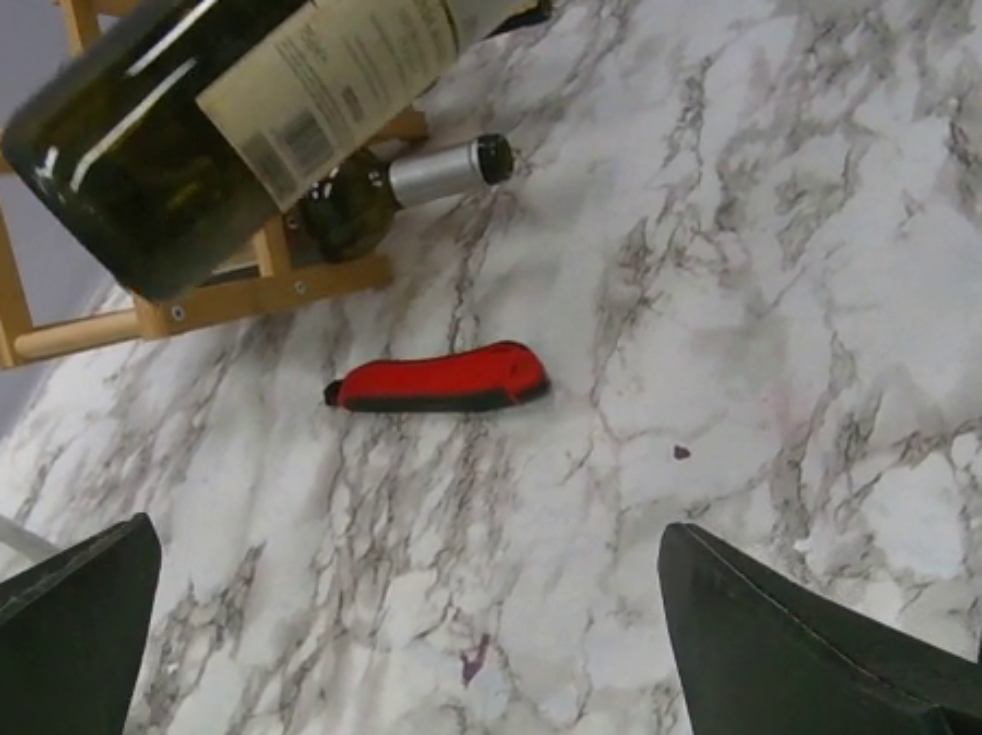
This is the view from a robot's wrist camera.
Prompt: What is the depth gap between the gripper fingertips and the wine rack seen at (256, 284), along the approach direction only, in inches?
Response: 11.1

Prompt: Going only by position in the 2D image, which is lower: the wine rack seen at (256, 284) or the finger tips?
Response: the finger tips

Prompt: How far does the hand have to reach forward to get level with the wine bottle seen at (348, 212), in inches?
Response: 13.9

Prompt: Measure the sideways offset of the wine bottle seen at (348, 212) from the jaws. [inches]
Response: left by 2.0

